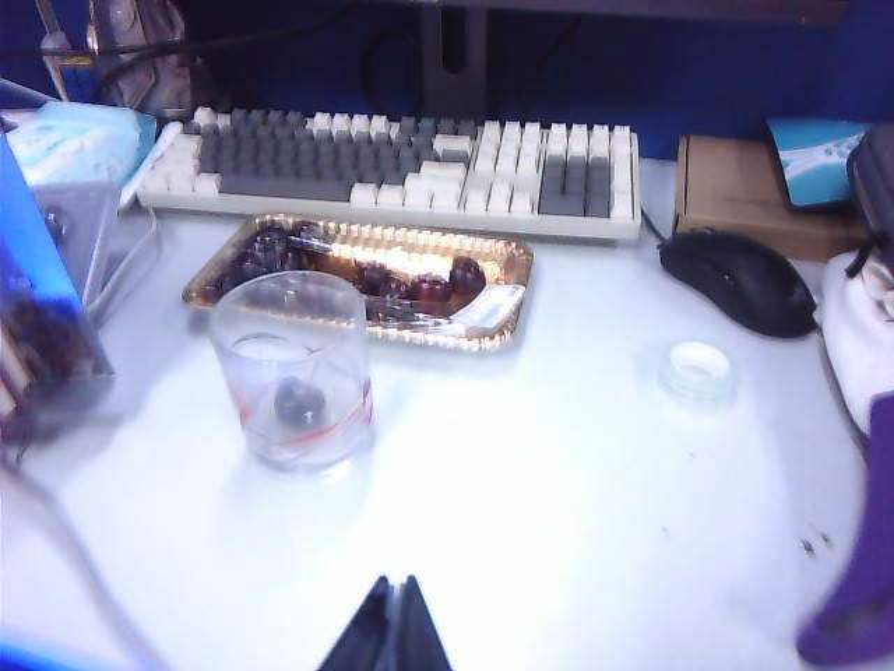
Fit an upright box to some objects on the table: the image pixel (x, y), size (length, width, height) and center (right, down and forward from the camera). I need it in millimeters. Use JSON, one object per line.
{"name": "clear glass cup", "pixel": [291, 347], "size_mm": [74, 73, 87], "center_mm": [-82, 24, 356]}

